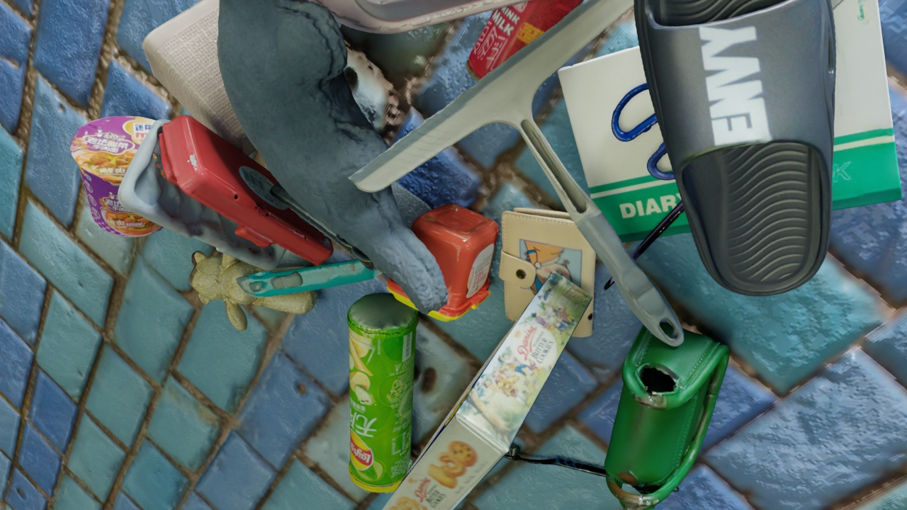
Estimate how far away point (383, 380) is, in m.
0.649
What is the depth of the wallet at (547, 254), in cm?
57.0
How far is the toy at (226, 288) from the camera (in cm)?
72.0
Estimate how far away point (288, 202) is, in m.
0.579
